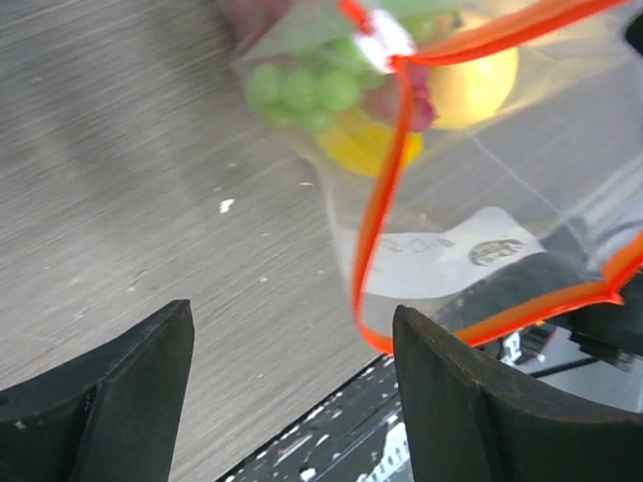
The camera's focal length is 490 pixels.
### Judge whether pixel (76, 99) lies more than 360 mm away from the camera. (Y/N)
N

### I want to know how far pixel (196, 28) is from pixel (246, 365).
About 235 mm apart.

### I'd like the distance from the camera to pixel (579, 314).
Looks like 461 mm.

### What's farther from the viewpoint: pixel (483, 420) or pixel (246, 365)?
Pixel (246, 365).

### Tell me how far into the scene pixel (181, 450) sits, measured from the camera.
About 350 mm from the camera.

